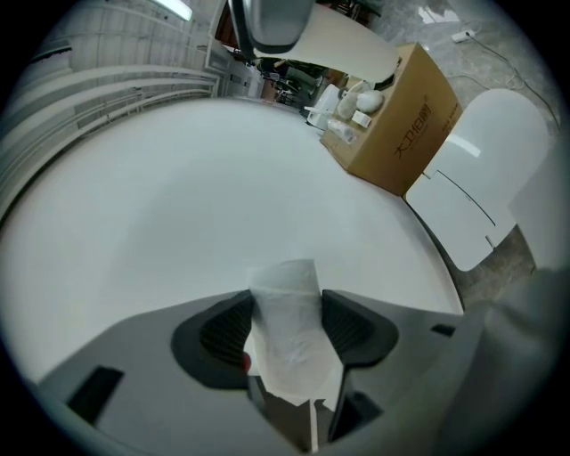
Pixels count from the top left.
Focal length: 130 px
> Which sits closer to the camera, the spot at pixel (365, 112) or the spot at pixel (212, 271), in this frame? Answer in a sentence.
That would be the spot at pixel (212, 271).
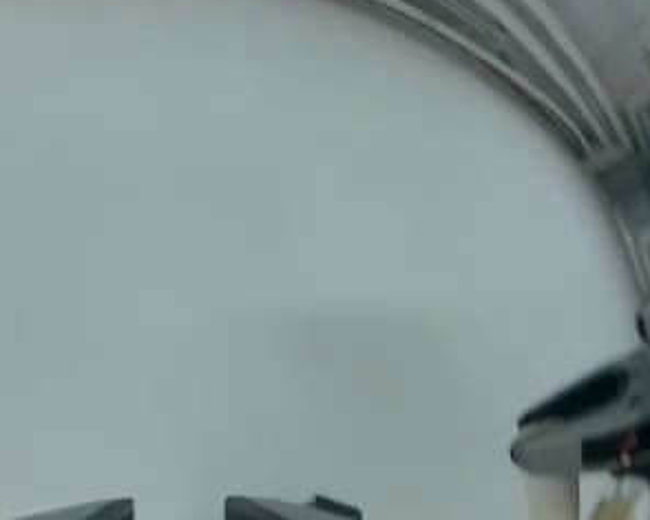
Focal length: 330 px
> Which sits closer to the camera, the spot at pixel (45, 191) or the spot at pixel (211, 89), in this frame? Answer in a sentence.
That would be the spot at pixel (45, 191).
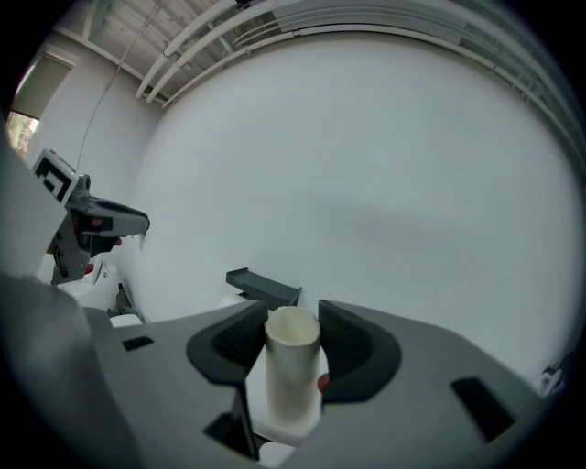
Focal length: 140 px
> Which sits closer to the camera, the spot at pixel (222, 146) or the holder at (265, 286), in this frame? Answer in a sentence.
That would be the holder at (265, 286).
